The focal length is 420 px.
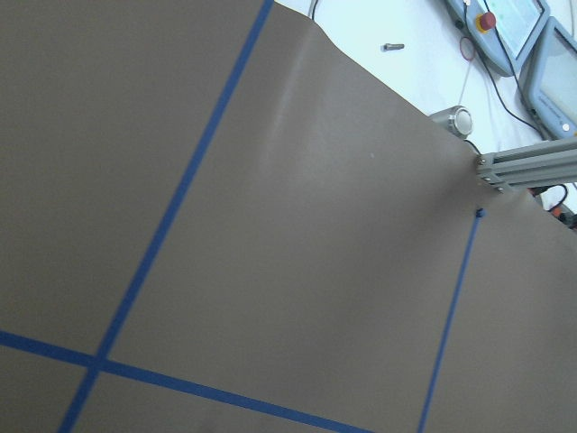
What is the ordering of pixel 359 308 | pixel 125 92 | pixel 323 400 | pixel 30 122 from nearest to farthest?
pixel 30 122
pixel 125 92
pixel 323 400
pixel 359 308

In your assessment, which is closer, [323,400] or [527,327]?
[323,400]

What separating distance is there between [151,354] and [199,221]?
0.413ft

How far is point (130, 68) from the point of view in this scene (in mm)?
375

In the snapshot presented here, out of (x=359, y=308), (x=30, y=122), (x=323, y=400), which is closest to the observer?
(x=30, y=122)

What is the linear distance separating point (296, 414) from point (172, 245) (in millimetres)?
221

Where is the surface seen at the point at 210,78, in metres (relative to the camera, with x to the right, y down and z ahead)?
(-0.077, -0.137, 0.412)

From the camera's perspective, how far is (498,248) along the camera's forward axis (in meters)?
0.622

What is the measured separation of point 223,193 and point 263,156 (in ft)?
0.199

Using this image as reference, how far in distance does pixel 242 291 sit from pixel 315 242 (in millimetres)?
101

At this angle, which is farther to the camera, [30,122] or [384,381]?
[384,381]

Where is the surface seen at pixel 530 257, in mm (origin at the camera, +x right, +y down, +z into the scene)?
(381, 61, 661)

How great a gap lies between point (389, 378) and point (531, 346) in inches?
11.67

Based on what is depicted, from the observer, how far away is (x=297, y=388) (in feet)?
1.453

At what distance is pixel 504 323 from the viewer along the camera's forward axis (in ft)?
2.040

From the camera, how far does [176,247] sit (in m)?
0.387

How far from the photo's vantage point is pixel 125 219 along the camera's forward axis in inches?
14.40

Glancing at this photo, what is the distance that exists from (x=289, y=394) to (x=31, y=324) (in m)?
0.252

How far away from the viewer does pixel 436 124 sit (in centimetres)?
56.8

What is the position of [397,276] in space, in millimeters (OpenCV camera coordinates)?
(134, 71, 520)

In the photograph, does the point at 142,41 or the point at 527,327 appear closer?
the point at 142,41

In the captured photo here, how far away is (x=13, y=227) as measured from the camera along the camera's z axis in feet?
1.064

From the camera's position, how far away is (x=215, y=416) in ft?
1.302
